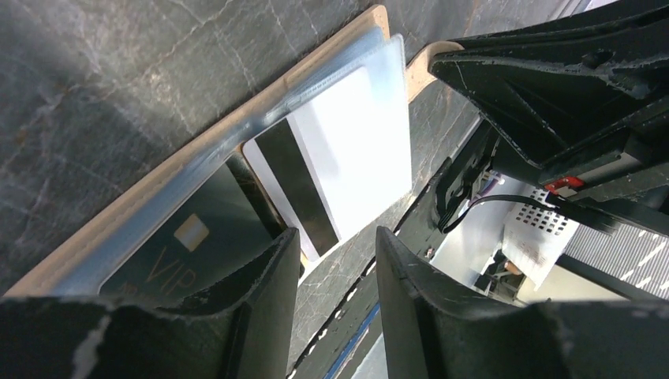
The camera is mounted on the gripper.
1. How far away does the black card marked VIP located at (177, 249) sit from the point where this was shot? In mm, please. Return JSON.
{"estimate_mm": 110}
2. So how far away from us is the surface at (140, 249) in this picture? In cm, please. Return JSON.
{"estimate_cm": 9.9}
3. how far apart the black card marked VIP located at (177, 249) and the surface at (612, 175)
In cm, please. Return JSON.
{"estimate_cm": 17.3}
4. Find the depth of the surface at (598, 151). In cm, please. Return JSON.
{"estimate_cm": 14.1}
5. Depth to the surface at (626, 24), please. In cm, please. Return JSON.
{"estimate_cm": 12.7}
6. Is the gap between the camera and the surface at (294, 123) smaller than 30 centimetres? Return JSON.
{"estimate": true}
